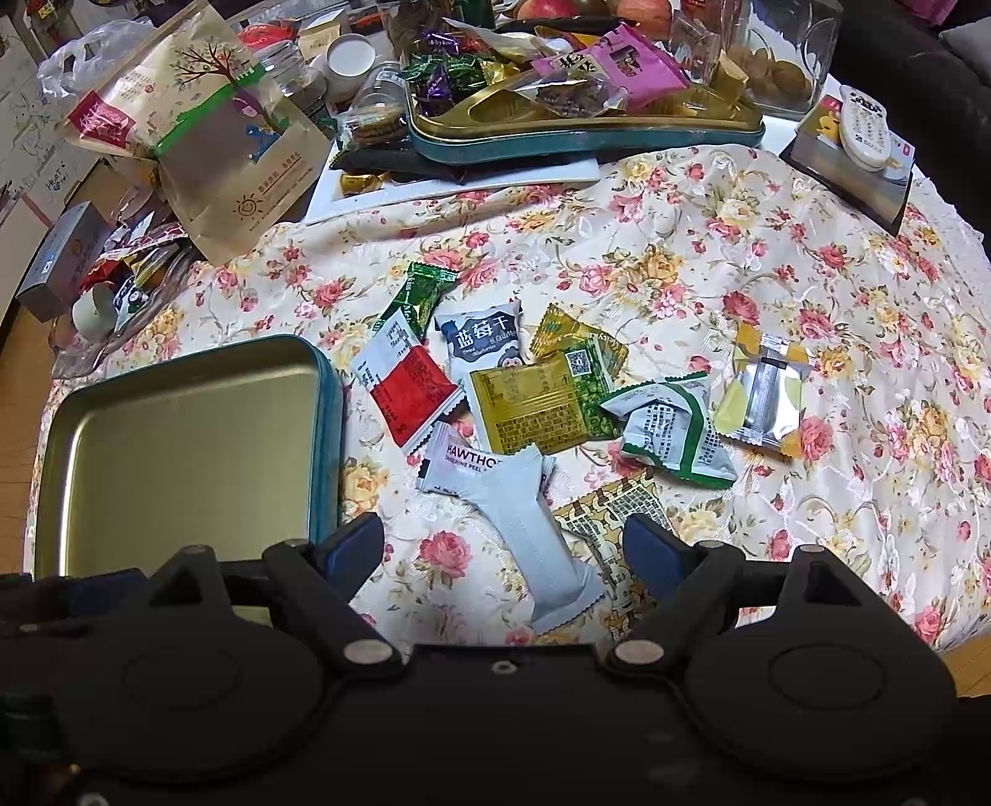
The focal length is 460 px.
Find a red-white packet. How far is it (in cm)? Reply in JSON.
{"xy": [397, 371], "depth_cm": 24.5}
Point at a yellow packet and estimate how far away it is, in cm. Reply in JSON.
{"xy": [521, 407], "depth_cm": 22.8}
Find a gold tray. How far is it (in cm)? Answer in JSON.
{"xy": [166, 457], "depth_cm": 26.1}
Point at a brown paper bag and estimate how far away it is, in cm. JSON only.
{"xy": [191, 101], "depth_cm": 24.2}
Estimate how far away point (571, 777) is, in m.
0.036
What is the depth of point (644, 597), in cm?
19.4
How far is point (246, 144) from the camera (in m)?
0.286
